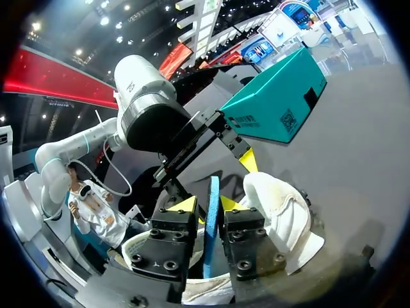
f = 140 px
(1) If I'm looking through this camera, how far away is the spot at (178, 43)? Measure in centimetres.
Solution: 514.9cm
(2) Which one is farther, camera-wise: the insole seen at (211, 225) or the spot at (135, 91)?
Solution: the spot at (135, 91)
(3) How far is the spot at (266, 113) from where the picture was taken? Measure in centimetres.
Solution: 27.2cm
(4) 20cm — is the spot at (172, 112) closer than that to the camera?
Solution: yep
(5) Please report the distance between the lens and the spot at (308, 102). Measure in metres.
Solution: 0.275m
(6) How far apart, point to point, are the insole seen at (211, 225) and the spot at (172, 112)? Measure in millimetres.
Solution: 119mm
